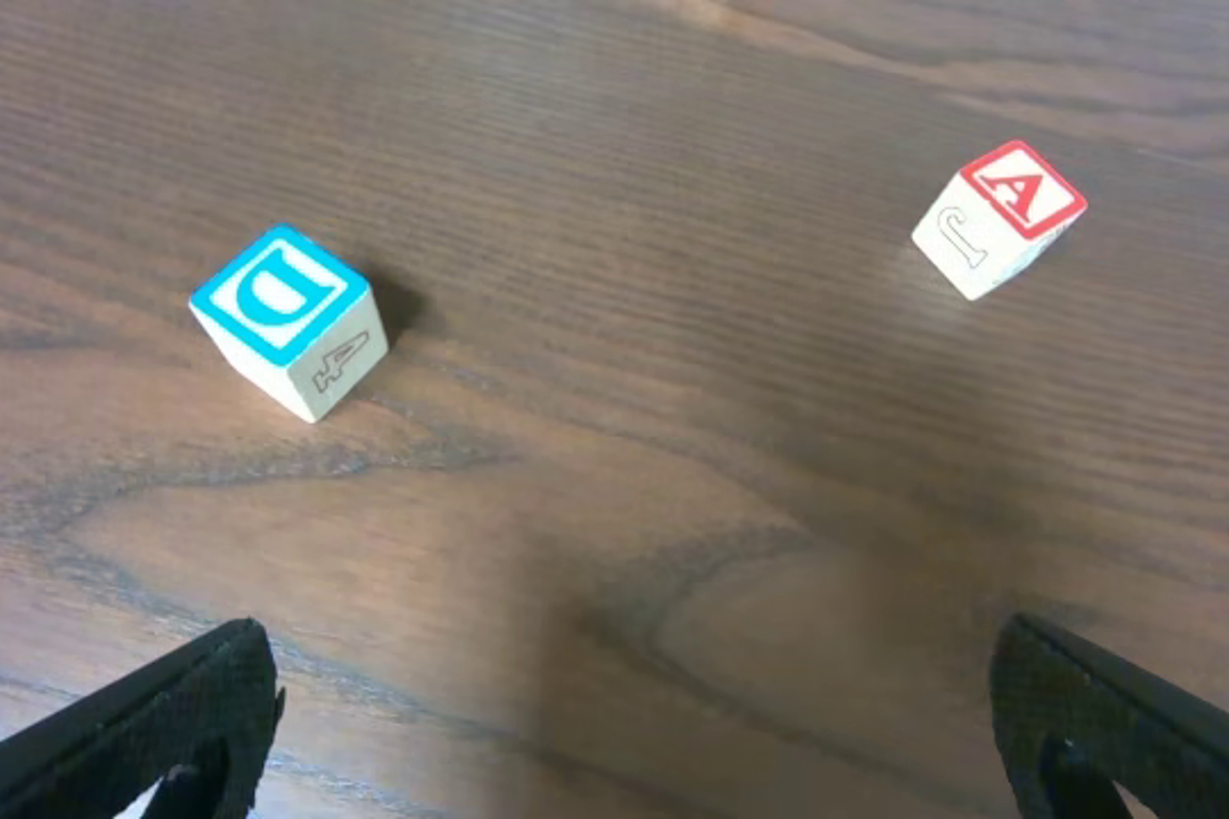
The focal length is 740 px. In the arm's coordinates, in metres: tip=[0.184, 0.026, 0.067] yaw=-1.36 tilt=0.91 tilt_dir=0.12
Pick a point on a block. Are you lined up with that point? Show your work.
Block: pixel (287, 315)
Spot straight below the gripper: (580, 724)
Error right in the image ≈ -0.070 m
Error up in the image ≈ 0.082 m
Image right, in the arm's axes = (cos(yaw), sin(yaw)) = (cos(-1.36), sin(-1.36)) = (0.209, -0.978)
Image up, in the arm's axes = (-sin(yaw), cos(yaw)) = (0.978, 0.209)
Move = error right × image right + error up × image up = -0.070 × (0.209, -0.978) + 0.082 × (0.978, 0.209) = (0.066, 0.086) m
Target = tip + move = (0.184, 0.026) + (0.066, 0.086) = (0.250, 0.112) m
Distance to move = √(0.066² + 0.086²) = 0.108 m
Lined up (within 0.02 m)? 0.108 ≥ 0.02, so no
